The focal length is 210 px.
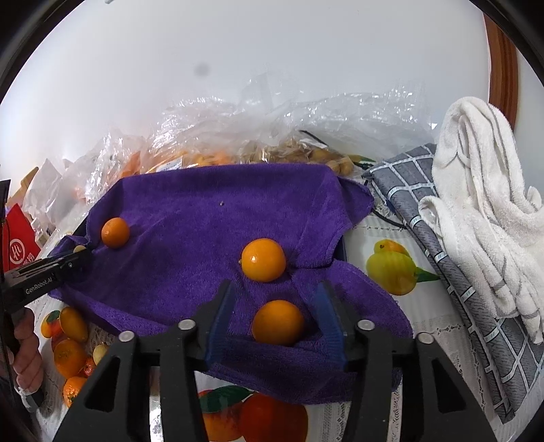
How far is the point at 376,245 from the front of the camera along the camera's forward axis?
0.189 m

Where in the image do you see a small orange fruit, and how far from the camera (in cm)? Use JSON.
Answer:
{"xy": [278, 322], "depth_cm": 11.3}

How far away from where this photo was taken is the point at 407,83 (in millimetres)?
241

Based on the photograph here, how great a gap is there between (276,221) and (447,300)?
0.612 feet

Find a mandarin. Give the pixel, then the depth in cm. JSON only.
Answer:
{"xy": [115, 232], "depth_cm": 19.0}

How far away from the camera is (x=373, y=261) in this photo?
174 mm

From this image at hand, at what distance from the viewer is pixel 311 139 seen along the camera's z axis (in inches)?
10.85

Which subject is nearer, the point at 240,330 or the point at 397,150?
the point at 240,330

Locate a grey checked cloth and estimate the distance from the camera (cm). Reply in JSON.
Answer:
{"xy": [424, 233], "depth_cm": 15.5}

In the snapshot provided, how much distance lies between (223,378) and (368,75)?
16.63 inches

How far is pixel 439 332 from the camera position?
0.373 feet

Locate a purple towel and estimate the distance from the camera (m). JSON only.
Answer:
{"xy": [190, 211], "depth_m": 0.238}

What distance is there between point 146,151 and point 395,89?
1.324ft

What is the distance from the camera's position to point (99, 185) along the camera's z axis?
10.90 inches

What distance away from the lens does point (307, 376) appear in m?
0.088

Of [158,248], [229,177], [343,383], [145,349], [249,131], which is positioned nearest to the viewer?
[145,349]

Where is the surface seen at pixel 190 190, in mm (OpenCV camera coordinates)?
(-115, -55, 262)

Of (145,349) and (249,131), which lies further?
(249,131)

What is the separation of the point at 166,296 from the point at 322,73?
0.370 metres

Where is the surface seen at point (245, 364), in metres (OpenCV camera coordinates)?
(-0.016, 0.070, 0.094)

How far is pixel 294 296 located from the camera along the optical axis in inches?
5.94

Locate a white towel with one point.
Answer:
(482, 211)
